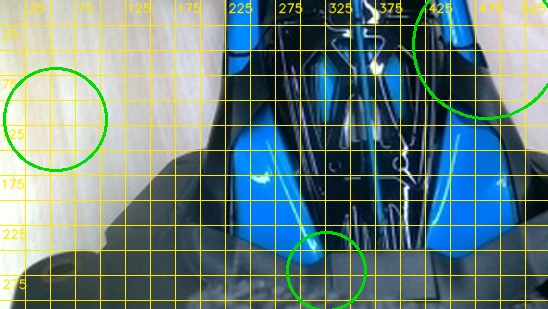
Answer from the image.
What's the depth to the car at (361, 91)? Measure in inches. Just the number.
3.1
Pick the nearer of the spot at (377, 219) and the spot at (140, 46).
spot at (377, 219)
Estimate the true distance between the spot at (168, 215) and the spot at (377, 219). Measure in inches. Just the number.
1.4
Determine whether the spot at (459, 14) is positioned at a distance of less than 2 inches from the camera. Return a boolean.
false
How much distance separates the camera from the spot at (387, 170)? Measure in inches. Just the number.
3.0
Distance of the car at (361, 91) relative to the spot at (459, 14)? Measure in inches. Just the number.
1.2
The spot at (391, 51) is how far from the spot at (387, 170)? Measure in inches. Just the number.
0.9
